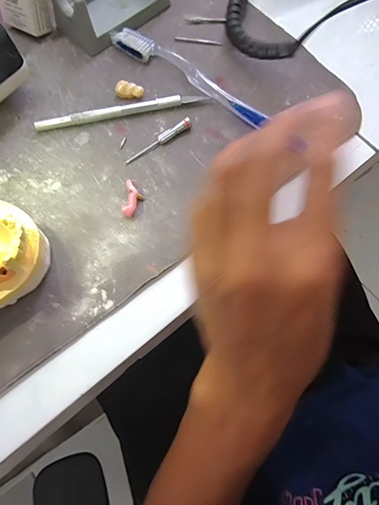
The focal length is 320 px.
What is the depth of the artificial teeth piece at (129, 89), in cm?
26.2
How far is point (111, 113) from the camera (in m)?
0.251
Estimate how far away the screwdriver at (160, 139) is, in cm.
24.6
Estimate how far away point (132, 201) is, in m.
0.226
